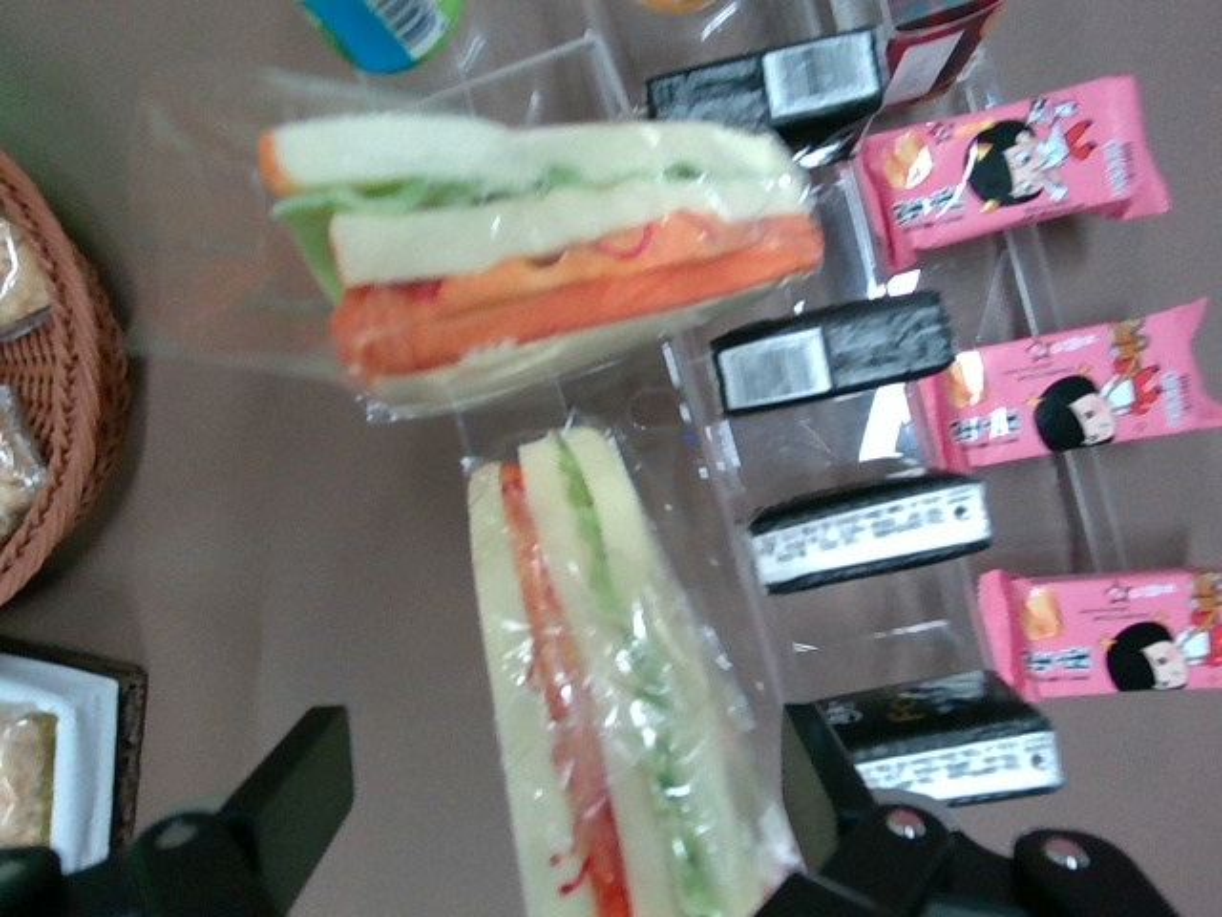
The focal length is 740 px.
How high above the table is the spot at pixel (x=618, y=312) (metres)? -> 0.211
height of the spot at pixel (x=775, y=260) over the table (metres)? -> 0.174
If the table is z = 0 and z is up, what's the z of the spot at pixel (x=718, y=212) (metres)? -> 0.189
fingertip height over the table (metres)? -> 0.235
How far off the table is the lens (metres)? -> 0.383
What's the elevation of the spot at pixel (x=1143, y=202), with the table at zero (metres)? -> 0.058
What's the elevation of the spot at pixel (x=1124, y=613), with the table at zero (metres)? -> 0.068
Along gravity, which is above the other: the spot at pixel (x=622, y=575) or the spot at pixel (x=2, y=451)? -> spot at pixel (x=622, y=575)
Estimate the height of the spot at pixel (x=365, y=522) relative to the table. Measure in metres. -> 0.000
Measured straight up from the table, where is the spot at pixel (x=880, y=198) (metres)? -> 0.056
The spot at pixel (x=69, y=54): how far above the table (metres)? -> 0.000
